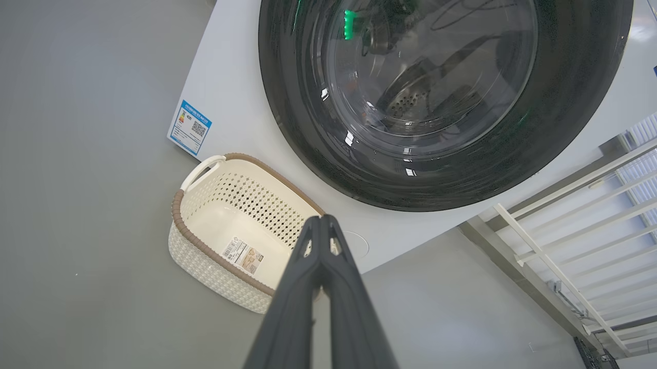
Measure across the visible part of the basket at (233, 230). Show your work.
Actual size ≈ 23.7 cm
Endpoints: (202, 283), (270, 168)
Size in pixels = sqrt((270 - 202)^2 + (283 - 168)^2) = 134 px
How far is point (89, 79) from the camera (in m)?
0.511
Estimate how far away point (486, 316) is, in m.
0.985
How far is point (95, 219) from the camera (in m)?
0.385
